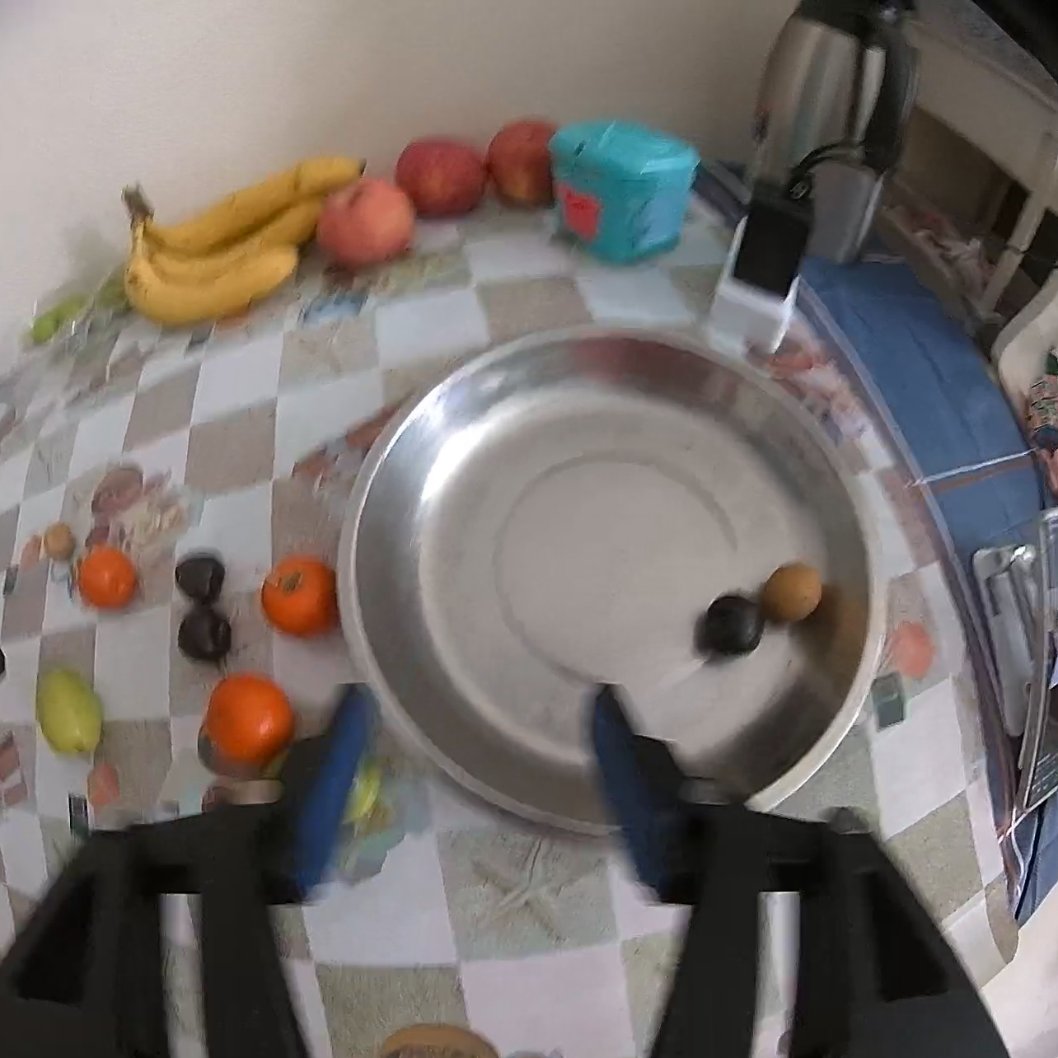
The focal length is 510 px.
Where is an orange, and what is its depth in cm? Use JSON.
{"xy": [301, 596], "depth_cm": 20.3}
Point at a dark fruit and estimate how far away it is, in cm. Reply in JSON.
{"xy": [729, 624], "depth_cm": 18.5}
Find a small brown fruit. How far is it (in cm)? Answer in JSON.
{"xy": [793, 592], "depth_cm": 18.3}
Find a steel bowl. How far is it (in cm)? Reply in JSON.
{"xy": [560, 396], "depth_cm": 24.9}
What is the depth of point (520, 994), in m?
0.15
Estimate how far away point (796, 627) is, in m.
0.20
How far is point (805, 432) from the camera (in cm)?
20.0
